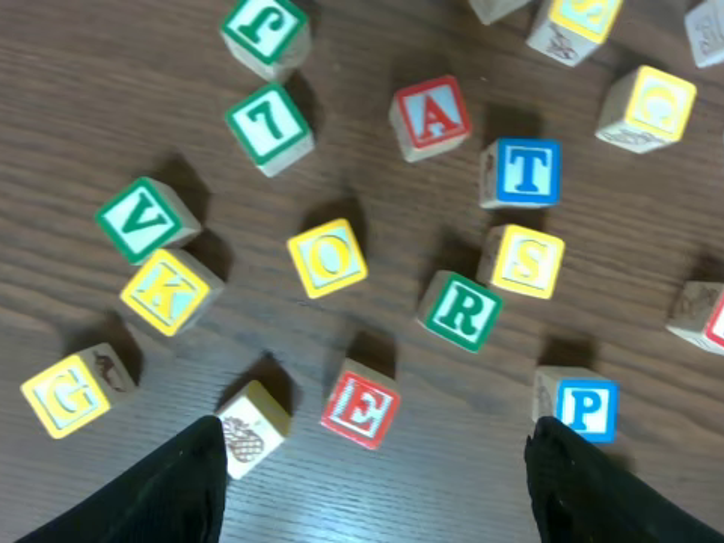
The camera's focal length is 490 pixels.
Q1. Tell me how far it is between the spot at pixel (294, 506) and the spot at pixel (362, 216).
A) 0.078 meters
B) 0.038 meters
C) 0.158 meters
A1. C

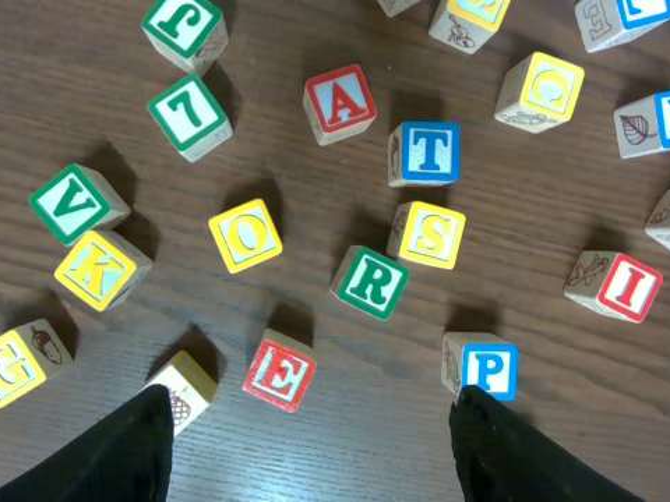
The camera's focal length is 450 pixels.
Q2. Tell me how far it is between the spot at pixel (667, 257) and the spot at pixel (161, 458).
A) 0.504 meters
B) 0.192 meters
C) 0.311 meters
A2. C

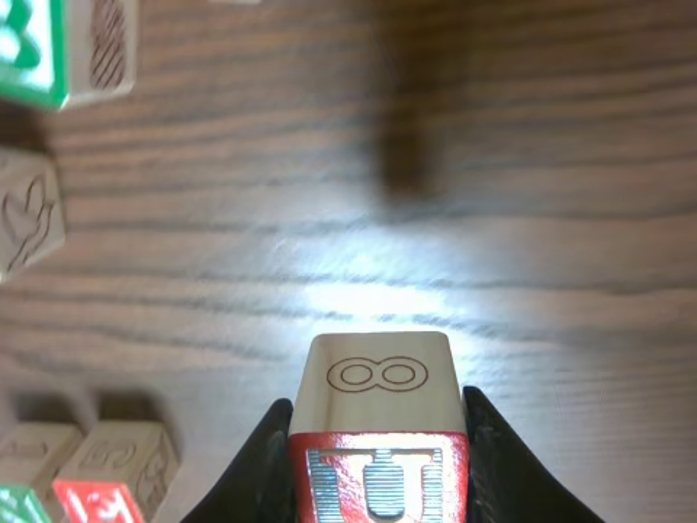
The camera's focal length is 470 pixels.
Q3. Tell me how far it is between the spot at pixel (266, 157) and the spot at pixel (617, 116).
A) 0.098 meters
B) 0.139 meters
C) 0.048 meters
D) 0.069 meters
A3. A

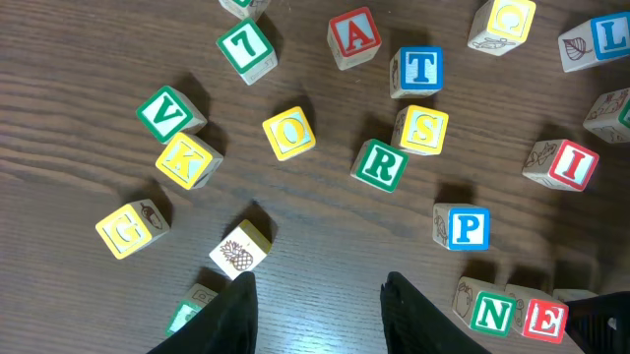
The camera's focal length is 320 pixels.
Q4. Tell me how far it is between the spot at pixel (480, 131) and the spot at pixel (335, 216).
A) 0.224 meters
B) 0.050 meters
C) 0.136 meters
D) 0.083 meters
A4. C

